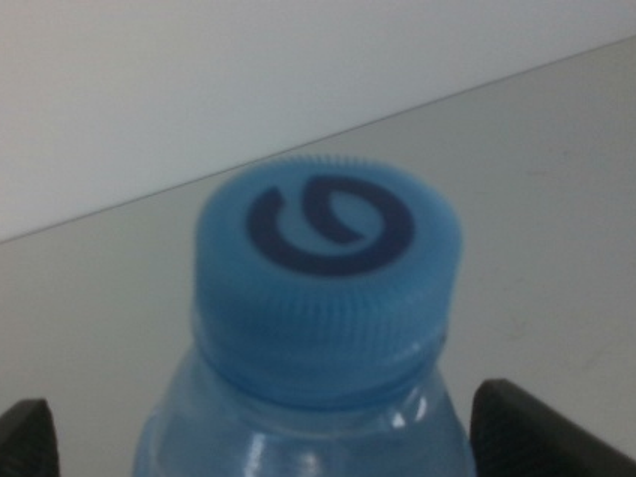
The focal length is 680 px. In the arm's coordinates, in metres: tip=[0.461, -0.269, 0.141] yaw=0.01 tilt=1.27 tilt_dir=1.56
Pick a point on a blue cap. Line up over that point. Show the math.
Blue cap: pixel (327, 285)
Going straight down, the gripper lands: below the image
Gap right in the image ~ 0.045 m
Gap up in the image ~ 0.195 m
Image right, in the arm's axes = (cos(yaw), sin(yaw)) = (cos(0.01), sin(0.01)) = (1.000, 0.010)
Image up, in the arm's axes = (-sin(yaw), cos(yaw)) = (-0.010, 1.000)
Move = gap right * image right + gap up * image up = 0.045 * (1.000, 0.010) + 0.195 * (-0.010, 1.000) = (0.043, 0.195) m
Goal = tip + move = (0.461, -0.269) + (0.043, 0.195) = (0.504, -0.074) m
Length of the move = sqrt(0.043**2 + 0.195**2) = 0.200 m
Lined up before the move (within 0.02 m)? 0.200 >= 0.02, so no
